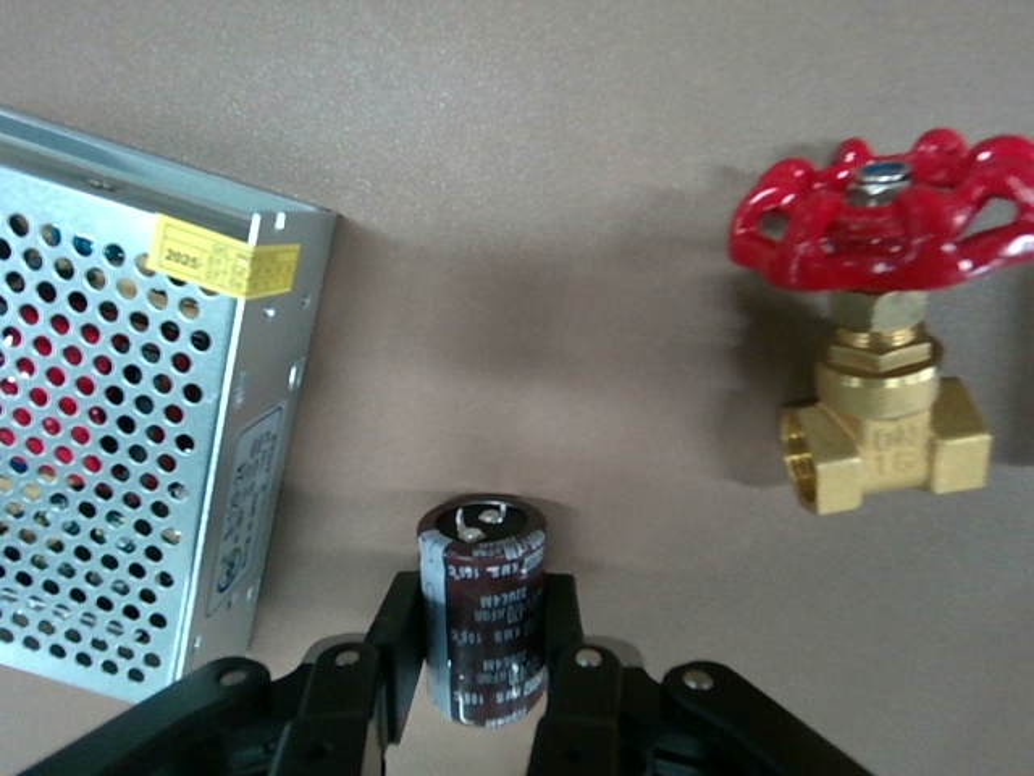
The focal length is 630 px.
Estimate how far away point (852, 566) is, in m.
0.159
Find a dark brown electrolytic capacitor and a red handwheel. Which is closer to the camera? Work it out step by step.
Dark brown electrolytic capacitor: at (482, 645), depth ≈ 13.8 cm
Red handwheel: at (886, 246), depth ≈ 9.7 cm
Compare the depths: 9.7 < 13.8
Closer to the camera: red handwheel
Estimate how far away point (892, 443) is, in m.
0.126
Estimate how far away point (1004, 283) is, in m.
0.138
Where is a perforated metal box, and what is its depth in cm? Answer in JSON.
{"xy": [130, 437], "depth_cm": 12.3}
